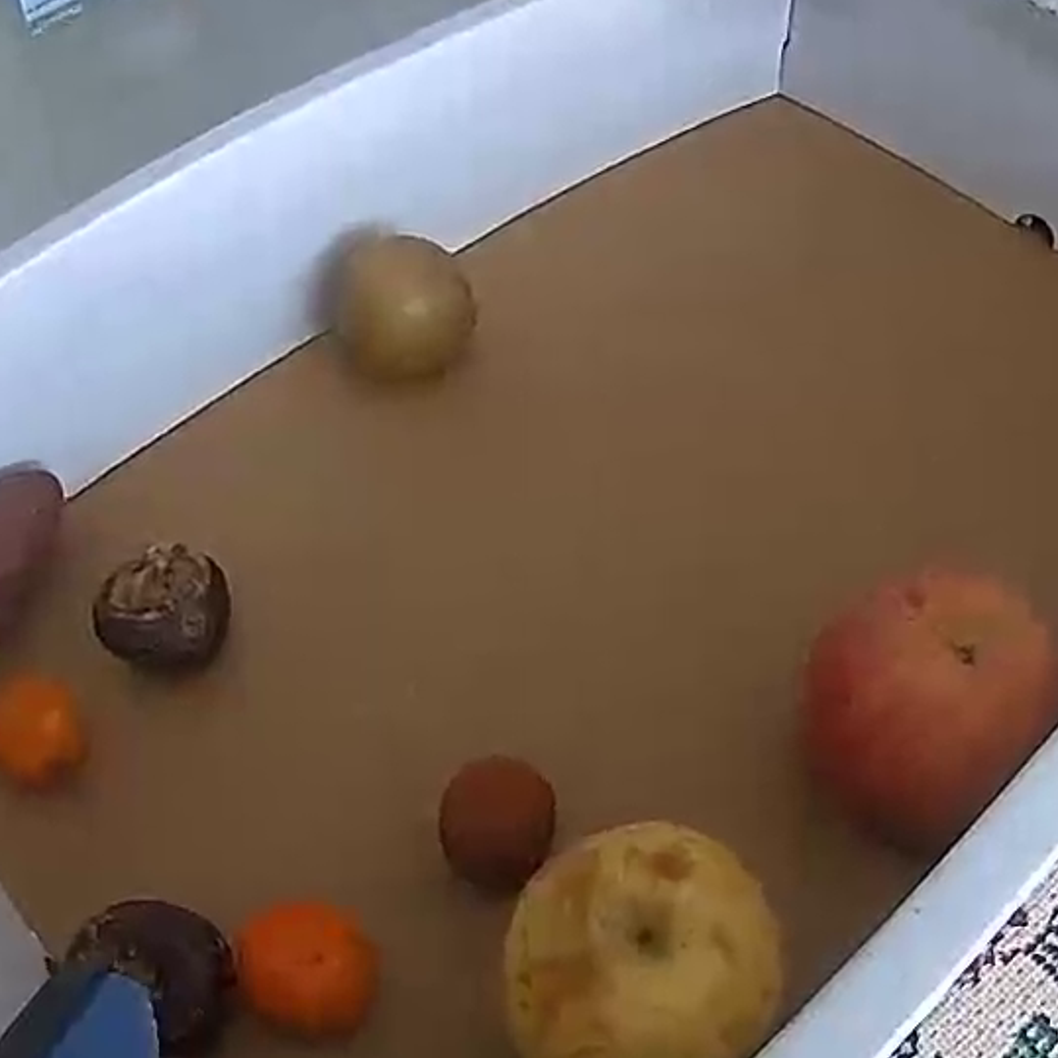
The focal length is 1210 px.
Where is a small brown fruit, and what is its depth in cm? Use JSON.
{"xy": [403, 303], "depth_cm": 37.5}
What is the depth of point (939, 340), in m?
0.42
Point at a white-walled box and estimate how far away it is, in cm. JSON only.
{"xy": [446, 136], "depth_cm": 39.2}
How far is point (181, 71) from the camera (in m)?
1.50
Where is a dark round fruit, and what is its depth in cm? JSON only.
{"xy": [173, 951], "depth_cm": 26.1}
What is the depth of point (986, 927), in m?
0.20
